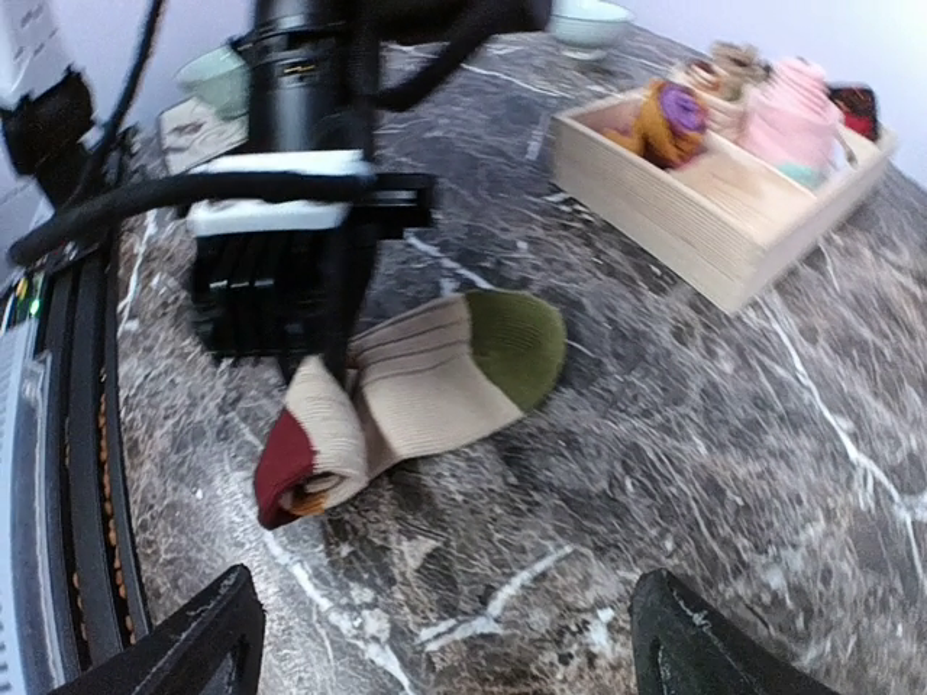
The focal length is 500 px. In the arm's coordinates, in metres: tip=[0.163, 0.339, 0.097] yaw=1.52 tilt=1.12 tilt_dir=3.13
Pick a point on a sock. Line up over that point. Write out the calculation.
Sock: at (452, 369)
Going straight down, the gripper lands at: (469, 639)
Gap right in the image ≈ -0.006 m
Gap up in the image ≈ 0.123 m
Image right, in the arm's axes = (cos(yaw), sin(yaw)) = (cos(1.52), sin(1.52)) = (0.051, 0.999)
Image up, in the arm's axes = (-sin(yaw), cos(yaw)) = (-0.999, 0.051)
Move = gap right * image right + gap up * image up = -0.006 * (0.051, 0.999) + 0.123 * (-0.999, 0.051) = (-0.123, 0.000) m
Target = tip + move = (0.163, 0.339) + (-0.123, 0.000) = (0.040, 0.339) m
Length of the move = sqrt((-0.123)^2 + 0.000^2) = 0.123 m
Lined up before the move (within 0.02 m)? 0.123 >= 0.02, so no
